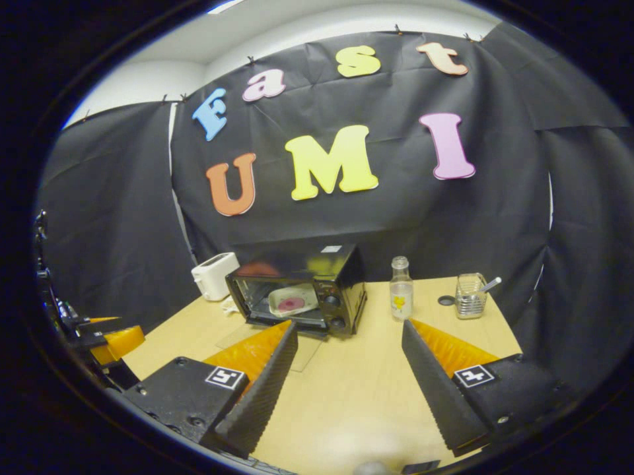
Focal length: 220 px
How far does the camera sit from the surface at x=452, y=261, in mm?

649

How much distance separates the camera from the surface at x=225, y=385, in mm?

58

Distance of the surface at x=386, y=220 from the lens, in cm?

71.9

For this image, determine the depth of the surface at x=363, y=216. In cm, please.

74.9

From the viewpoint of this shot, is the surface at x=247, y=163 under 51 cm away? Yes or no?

no

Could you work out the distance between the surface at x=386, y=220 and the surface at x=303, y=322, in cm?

48.0

